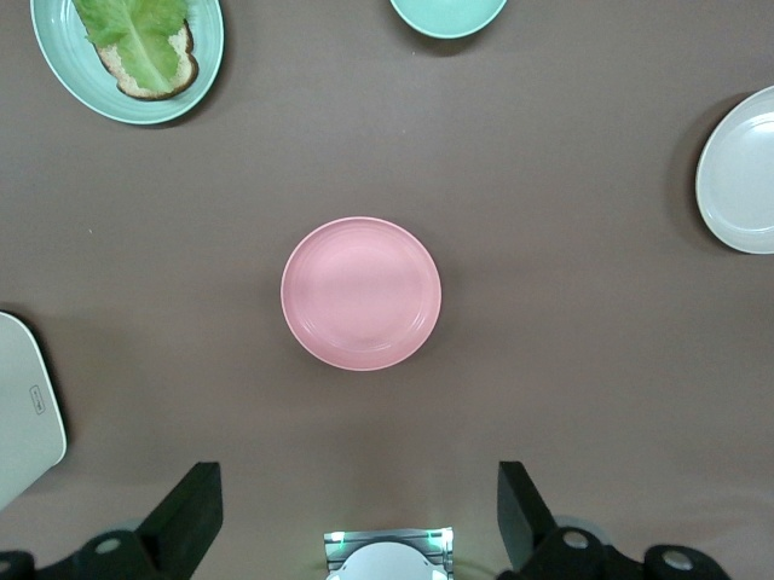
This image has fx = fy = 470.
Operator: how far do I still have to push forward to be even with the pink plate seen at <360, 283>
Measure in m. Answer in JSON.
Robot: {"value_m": 0.44}
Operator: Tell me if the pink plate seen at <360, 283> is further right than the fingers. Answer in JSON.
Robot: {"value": false}
